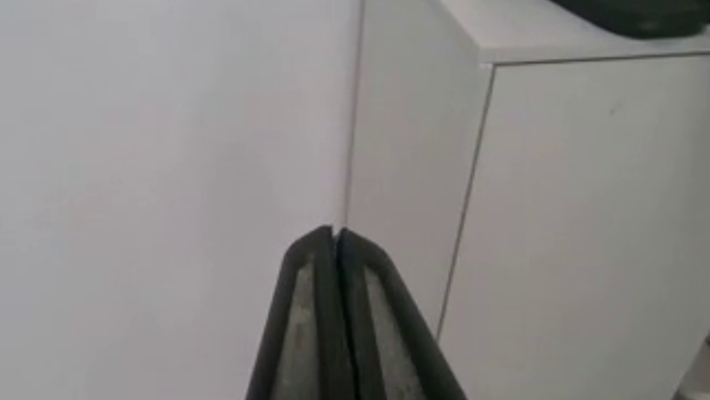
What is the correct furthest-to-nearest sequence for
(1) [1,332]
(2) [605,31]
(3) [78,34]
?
(1) [1,332] → (3) [78,34] → (2) [605,31]

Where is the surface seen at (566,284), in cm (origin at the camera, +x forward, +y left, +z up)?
(51.3, -14.6, -6.0)

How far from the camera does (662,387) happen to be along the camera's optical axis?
0.629 meters

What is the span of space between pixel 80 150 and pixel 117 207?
7.2 centimetres

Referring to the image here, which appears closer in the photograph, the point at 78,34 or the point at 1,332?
the point at 78,34

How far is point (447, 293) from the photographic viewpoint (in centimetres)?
48.3

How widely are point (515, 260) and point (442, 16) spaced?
16.3 cm

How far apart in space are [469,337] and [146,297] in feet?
1.318

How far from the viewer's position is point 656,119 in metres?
0.446

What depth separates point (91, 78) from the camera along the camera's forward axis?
0.624 m

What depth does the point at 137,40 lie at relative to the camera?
61.8 cm

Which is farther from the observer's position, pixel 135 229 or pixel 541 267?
pixel 135 229

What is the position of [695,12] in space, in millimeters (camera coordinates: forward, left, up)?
(418, -182, 100)

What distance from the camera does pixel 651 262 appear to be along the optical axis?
524mm

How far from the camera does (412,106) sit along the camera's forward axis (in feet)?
1.672

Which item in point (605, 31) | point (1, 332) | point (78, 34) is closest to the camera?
point (605, 31)

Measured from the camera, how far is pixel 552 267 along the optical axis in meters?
0.498

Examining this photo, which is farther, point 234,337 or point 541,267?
point 234,337

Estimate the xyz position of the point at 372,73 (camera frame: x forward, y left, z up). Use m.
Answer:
(0.607, -0.012, 0.103)

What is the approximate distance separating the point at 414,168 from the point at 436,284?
8.6 cm

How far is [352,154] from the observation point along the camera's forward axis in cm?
70.4

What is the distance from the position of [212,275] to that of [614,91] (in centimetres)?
48.4
